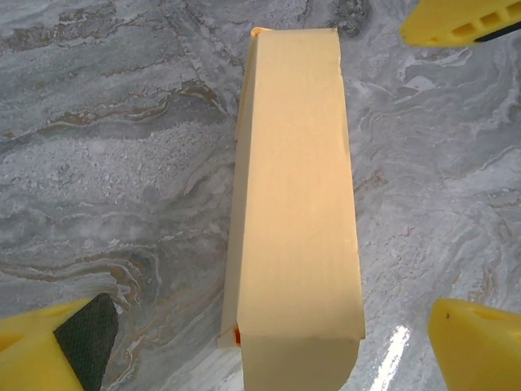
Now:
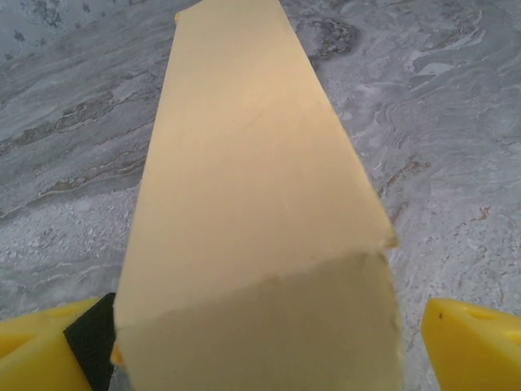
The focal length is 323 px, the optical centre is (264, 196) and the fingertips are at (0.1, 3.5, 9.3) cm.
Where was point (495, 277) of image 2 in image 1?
[399, 279]
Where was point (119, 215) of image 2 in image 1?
[132, 167]
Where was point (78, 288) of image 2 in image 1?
[101, 229]
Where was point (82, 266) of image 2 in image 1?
[103, 210]
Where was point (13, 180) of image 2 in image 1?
[15, 96]
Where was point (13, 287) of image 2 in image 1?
[41, 216]
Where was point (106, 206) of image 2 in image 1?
[119, 154]
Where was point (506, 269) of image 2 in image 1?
[407, 274]
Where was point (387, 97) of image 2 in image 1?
[374, 104]
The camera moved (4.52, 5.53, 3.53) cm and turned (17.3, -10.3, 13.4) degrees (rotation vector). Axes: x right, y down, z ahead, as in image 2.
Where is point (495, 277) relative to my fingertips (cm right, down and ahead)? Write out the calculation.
Same point in image 1: (399, 279)
Lens distortion: small
Corrected for the turn = (399, 279) rotated by (-17.3, 10.3, -13.4) degrees = (531, 359)
Disparity in y = 359 - 277 = 82 px
Pixels from centre = 359 - 196 = 163 px
Depth = (focal length * move down - pixels from centre * move ahead) / disparity = (323 * 5.53 - 163 * 3.53) / 82 = (1786.19 - 575.39) / 82 = 1210.8 / 82 = 14.8 cm
Right of the camera ~ 10.7 cm
Down from the camera ~ 3.8 cm
Offset = (right, down, depth) - fingertips = (10.7, 3.8, 14.8) - (0.1, 3.5, 9.3) = (10.6, 0.3, 5.5) cm
Between the fingers? no
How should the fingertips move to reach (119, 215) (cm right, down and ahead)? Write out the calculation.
Same point in image 1: (132, 167)
Lens distortion: small
Corrected for the turn = (132, 167) rotated by (-17.3, 10.3, -13.4) degrees = (201, 288)
Disparity in x = 201 - 119 = 82 px
Pixels from centre = 201 - 264 = -63 px
Depth = (focal length * move right - pixels from centre * move ahead) / disparity = (323 * 4.52 - (-63) * 3.53) / 82 = (1459.96 - (-222.39)) / 82 = 1682.35 / 82 = 20.5 cm
Right of the camera = (x - centre x) * depth / focal length = (119 - 264) * 20.5 / 323 = -9.2 cm
Down from the camera = (y - centre y) * depth / focal length = (215 - 196) * 20.5 / 323 = 1.2 cm
Offset = (right, down, depth) - fingertips = (-9.2, 1.2, 20.5) - (0.1, 3.5, 9.3) = (-9.3, -2.3, 11.2) cm
Between the fingers? no
